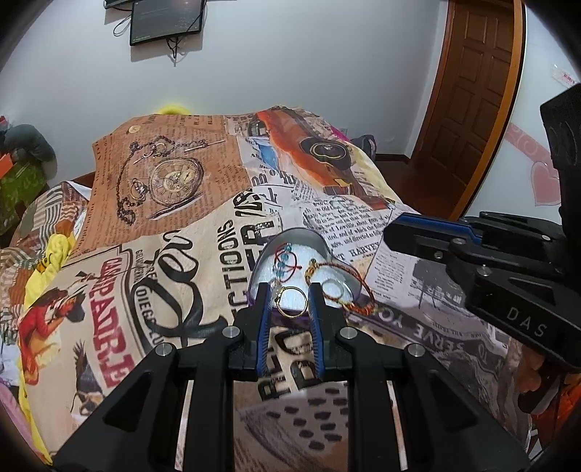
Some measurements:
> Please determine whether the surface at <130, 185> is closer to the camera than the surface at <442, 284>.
No.
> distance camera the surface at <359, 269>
Around 239 millimetres.
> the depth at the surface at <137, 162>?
Around 395 millimetres.
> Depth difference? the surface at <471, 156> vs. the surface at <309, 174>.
Around 726 millimetres.
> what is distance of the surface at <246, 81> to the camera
Around 1066 millimetres.
